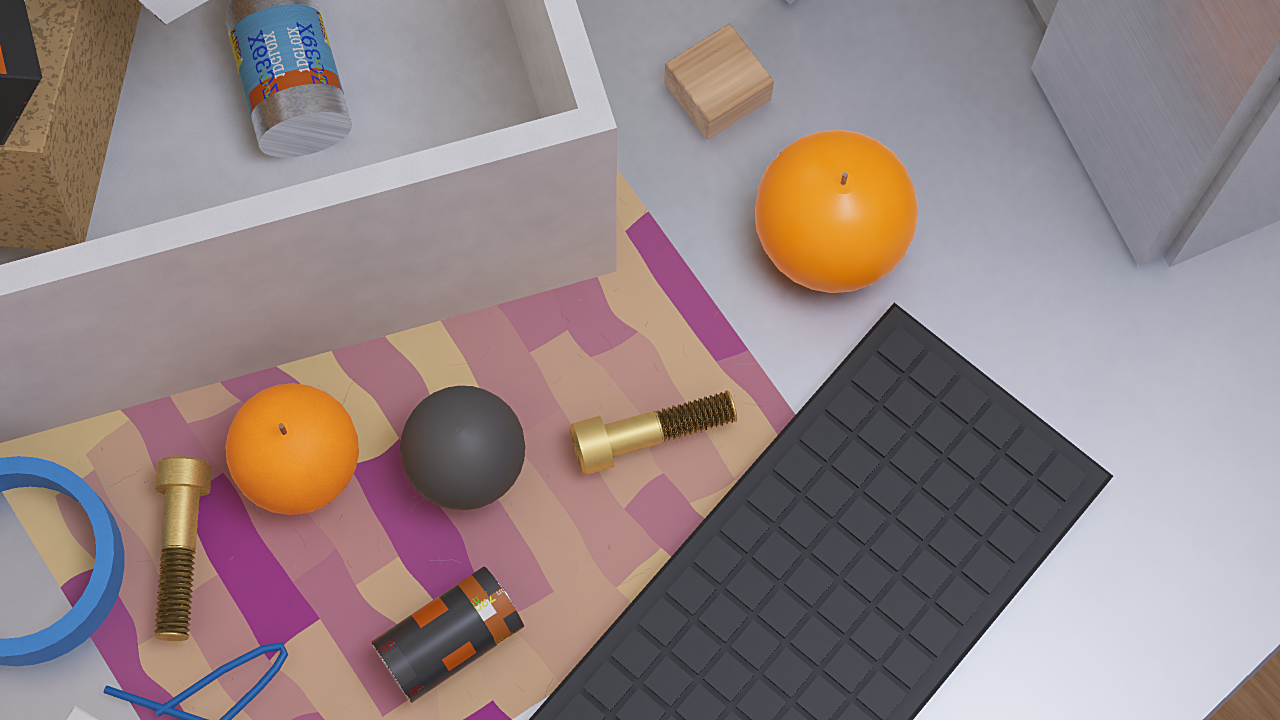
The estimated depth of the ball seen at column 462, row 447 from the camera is 1013 millimeters.
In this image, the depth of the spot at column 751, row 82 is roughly 1105 millimeters.
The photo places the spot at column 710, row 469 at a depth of 1069 millimeters.
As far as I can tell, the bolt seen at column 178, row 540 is 1035 millimeters from the camera.
